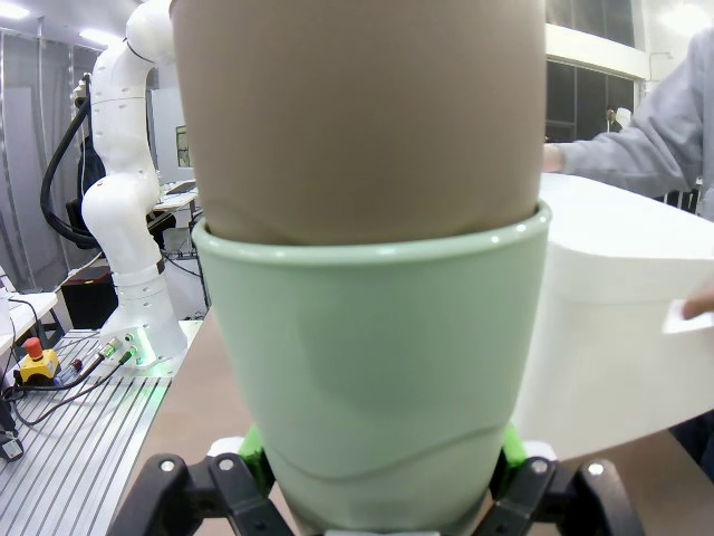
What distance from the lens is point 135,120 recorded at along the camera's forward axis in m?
0.62

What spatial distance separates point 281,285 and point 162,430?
0.45m

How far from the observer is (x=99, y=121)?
587mm

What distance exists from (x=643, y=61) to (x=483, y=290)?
840.2 centimetres

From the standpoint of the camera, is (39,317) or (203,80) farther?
(39,317)

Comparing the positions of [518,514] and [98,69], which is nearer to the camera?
[518,514]

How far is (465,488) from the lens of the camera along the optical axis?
0.09 m

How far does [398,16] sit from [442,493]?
0.09 m

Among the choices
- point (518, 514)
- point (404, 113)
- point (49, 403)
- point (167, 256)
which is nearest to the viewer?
point (404, 113)

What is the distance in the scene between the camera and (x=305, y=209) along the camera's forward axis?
5.8 centimetres

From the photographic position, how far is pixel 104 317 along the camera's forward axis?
6.666ft

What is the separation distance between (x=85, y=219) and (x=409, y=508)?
2.399 ft

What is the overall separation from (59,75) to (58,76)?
4.9 cm

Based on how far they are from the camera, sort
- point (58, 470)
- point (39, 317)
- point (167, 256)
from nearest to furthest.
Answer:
point (58, 470), point (39, 317), point (167, 256)

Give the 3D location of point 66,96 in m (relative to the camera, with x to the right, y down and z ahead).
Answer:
(-3.572, -2.282, 3.613)

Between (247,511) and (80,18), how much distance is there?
5.33 metres

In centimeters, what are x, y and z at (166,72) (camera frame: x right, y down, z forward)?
(-281.7, -311.9, 490.5)

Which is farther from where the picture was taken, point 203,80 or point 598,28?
point 598,28

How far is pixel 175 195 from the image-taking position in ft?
8.28

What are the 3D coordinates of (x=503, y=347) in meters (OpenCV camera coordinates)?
(0.028, 0.012, 0.070)

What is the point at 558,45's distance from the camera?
17.316 ft

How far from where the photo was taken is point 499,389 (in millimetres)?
76

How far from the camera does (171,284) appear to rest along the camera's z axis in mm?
2393
